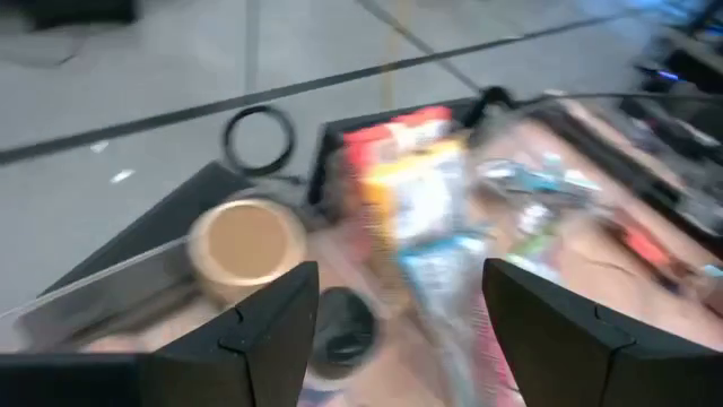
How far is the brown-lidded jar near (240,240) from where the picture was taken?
20.7 cm.
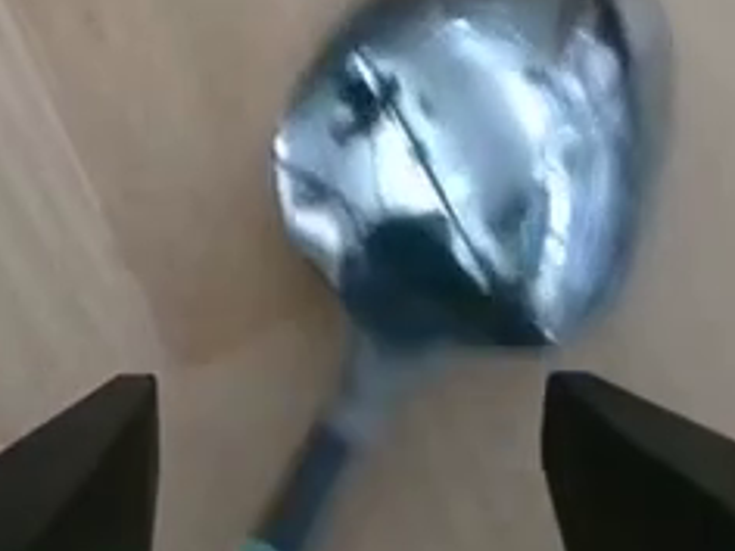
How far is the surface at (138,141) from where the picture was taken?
12.3 cm.
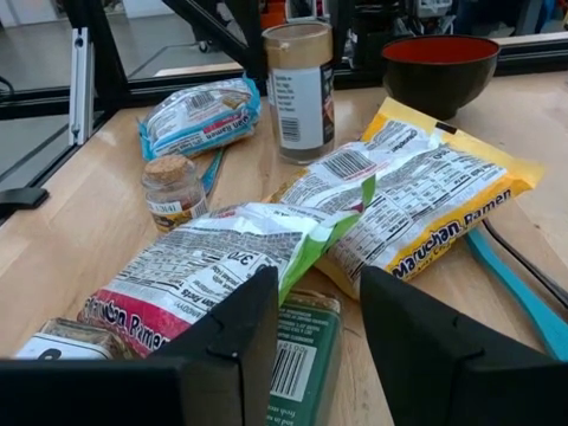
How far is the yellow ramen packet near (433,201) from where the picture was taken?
21.8 cm.
